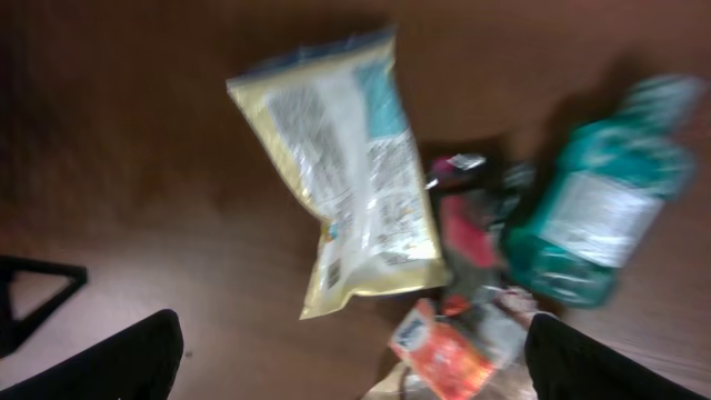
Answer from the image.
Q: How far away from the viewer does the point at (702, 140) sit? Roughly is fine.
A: About 0.27 meters from the camera.
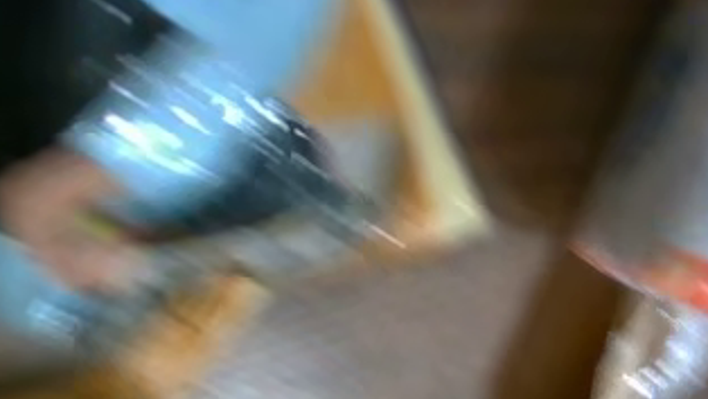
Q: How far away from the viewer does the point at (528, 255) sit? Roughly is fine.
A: About 0.15 meters from the camera.
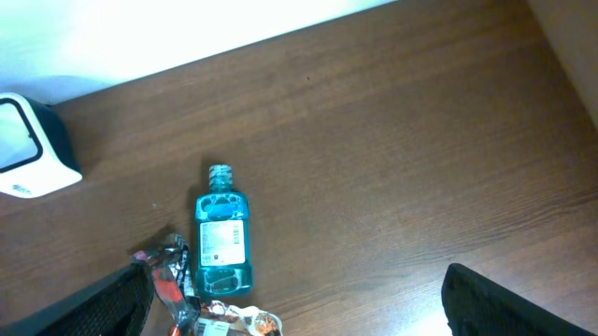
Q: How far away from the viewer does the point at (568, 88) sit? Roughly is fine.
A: About 0.49 meters from the camera.
